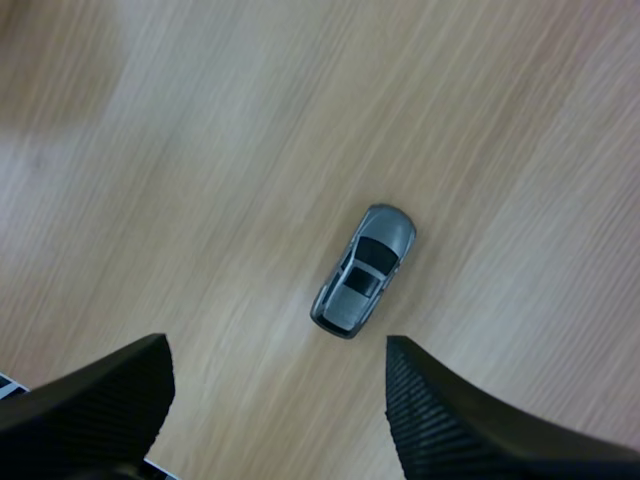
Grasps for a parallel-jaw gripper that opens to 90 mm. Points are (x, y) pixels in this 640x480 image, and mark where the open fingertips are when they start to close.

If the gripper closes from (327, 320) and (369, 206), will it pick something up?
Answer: No

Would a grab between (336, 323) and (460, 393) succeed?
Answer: No

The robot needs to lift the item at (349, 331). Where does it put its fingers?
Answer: [[320, 244], [405, 293]]

